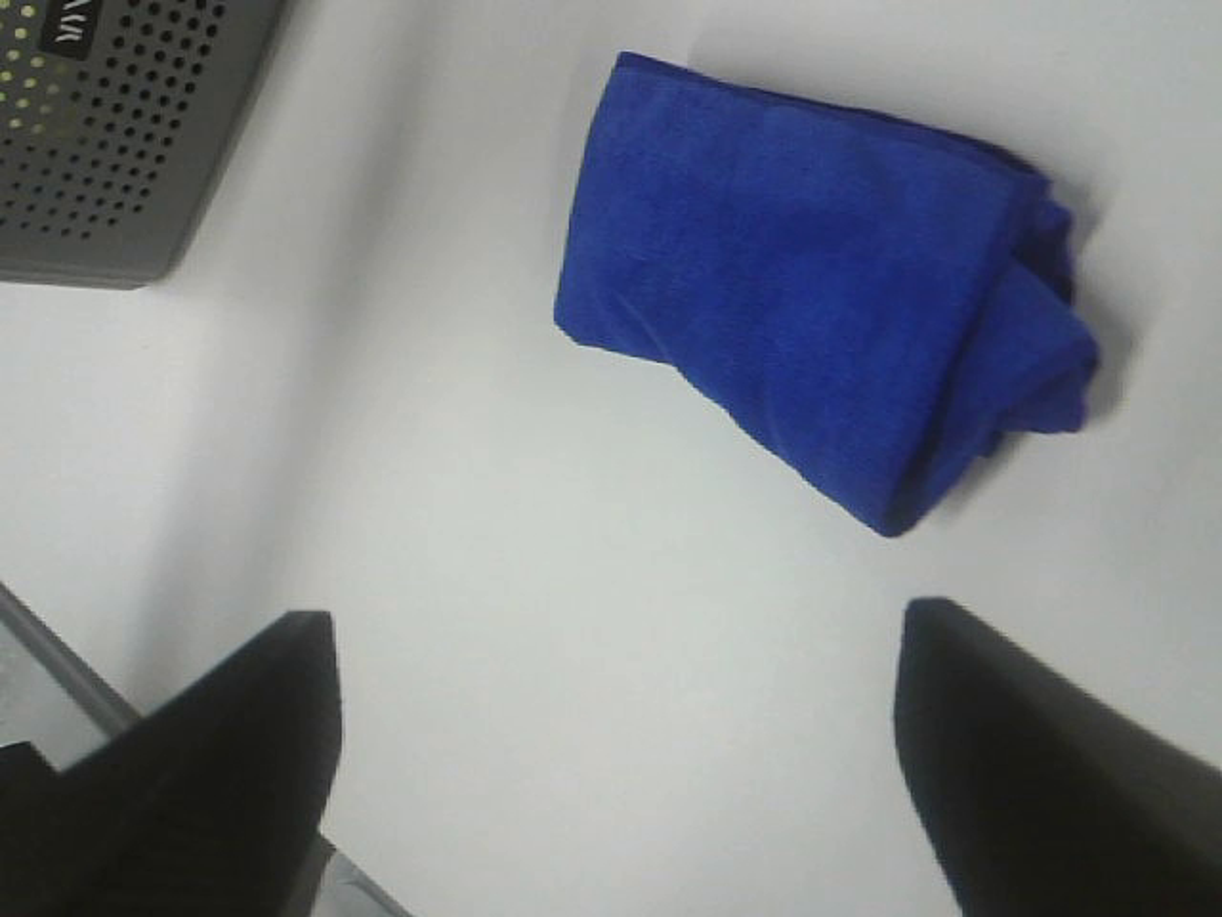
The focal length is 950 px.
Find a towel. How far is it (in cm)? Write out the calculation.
Pixel: (823, 289)
Edges: (568, 239), (1089, 381)
Size in pixels = √((1089 - 568)² + (381 - 239)²) = 540 px
Actual size ≈ 17.3 cm
Depth = focal length × actual size / size in pixels = 950 × 17.3 / 540 = 30.4 cm
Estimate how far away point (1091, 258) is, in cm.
28.9
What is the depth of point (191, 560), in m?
0.528
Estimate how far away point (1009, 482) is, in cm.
30.2
